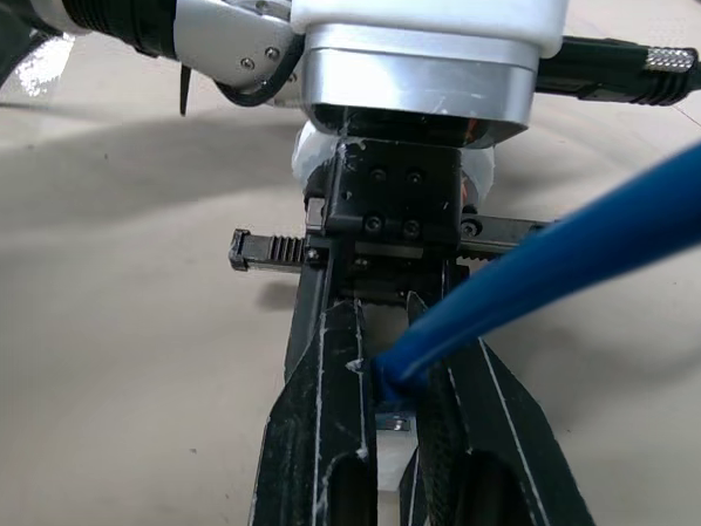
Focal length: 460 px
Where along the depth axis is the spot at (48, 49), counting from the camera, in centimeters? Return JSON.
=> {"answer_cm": 29.5}
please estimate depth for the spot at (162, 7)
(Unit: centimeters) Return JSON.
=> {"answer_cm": 16.7}
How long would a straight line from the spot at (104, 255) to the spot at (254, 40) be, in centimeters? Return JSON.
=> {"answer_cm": 10.2}
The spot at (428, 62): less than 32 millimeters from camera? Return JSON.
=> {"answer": false}
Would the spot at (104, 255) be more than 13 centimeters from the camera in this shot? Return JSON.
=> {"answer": true}
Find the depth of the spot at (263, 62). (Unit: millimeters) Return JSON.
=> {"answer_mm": 181}
